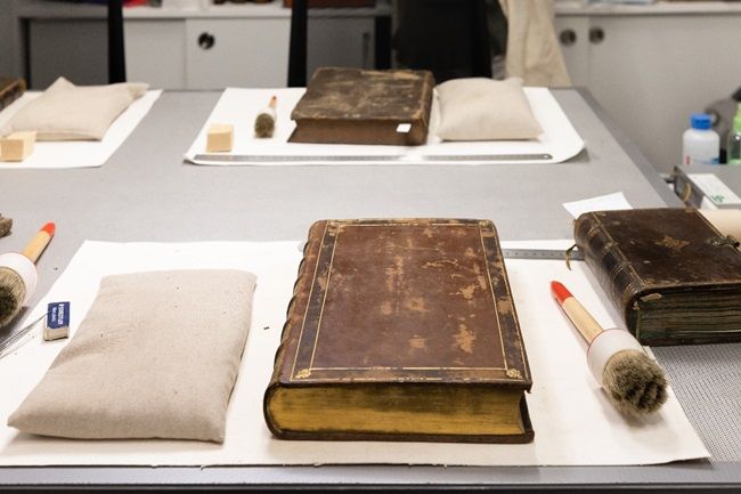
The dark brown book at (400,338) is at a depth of 5.1 ft.
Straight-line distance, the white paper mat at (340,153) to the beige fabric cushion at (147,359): 2.4 ft.
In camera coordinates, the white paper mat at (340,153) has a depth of 7.3 ft.
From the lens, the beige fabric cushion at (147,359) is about 5.1 ft away.
